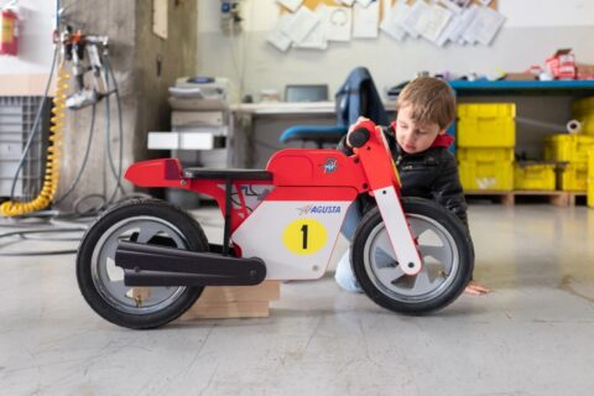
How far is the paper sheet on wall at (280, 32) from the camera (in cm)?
460.5
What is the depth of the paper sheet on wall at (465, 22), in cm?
443.8
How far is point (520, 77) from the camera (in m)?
3.980
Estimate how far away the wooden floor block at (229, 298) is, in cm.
115.8
